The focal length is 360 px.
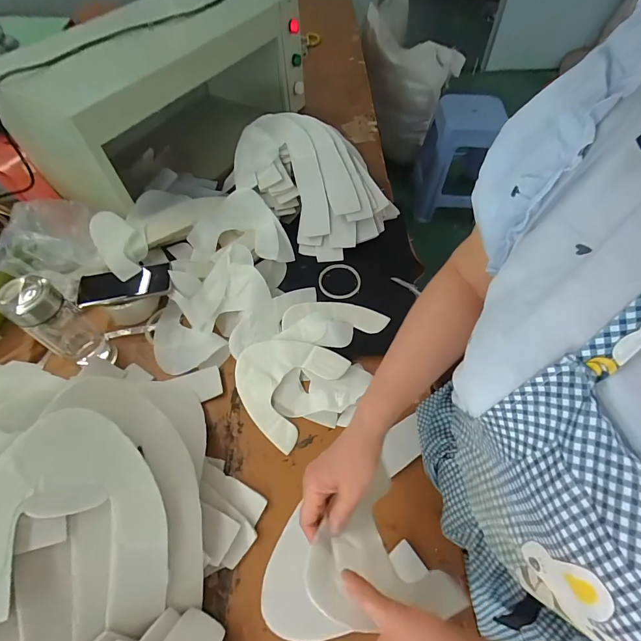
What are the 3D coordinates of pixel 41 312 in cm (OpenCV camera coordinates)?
(-38.5, -1.1, 53.1)

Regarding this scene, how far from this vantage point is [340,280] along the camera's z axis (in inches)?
28.83

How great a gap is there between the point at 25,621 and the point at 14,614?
13mm

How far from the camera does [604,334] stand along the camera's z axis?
0.183m

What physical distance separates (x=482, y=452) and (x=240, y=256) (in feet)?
1.858

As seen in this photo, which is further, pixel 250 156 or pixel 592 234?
pixel 250 156

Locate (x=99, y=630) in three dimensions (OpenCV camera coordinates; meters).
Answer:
(-0.236, 0.334, 0.408)

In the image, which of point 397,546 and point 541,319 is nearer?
point 541,319

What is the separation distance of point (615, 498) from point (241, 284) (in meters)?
0.623

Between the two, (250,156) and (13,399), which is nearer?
(13,399)

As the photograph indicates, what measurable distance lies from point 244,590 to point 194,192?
2.639 ft

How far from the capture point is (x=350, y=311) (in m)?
0.688

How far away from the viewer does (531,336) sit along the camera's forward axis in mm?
218

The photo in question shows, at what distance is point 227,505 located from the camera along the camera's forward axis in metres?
0.522

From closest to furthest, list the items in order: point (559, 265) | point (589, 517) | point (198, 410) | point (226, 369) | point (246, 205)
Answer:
point (589, 517), point (559, 265), point (198, 410), point (226, 369), point (246, 205)

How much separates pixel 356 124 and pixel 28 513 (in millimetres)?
1081

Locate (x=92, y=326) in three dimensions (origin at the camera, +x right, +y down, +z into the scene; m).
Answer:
(-0.407, 0.010, 0.679)

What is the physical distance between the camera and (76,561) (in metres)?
0.410

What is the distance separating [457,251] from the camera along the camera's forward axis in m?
0.422

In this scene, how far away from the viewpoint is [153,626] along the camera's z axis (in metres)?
0.434

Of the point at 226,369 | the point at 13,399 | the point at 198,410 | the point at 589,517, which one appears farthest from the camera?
the point at 226,369

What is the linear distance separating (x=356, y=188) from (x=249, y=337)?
367 millimetres

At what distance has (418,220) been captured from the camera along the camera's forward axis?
68.85 inches
